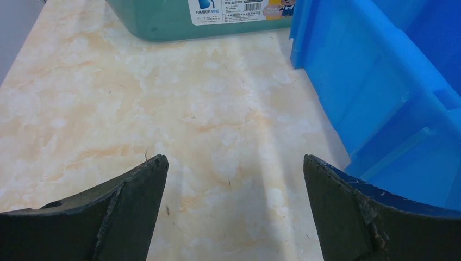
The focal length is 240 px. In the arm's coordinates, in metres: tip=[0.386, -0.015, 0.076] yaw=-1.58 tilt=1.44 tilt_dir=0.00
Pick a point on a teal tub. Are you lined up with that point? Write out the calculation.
Teal tub: pixel (163, 22)
Where the gripper would land if lowered straight down: (239, 191)
Error right in the image ≈ -0.083 m
Error up in the image ≈ 0.181 m
Image right, in the arm's axes = (cos(yaw), sin(yaw)) = (cos(-1.58), sin(-1.58)) = (-0.009, -1.000)
Image up, in the arm's axes = (-sin(yaw), cos(yaw)) = (1.000, -0.009)
Move = error right · image right + error up · image up = -0.083 · (-0.009, -1.000) + 0.181 · (1.000, -0.009) = (0.182, 0.081) m
New position = tip + move = (0.386, -0.015) + (0.182, 0.081) = (0.568, 0.066) m
Length of the move = √(0.182² + 0.081²) = 0.199 m
Lined up (within 0.02 m)? 0.199 ≥ 0.02, so no
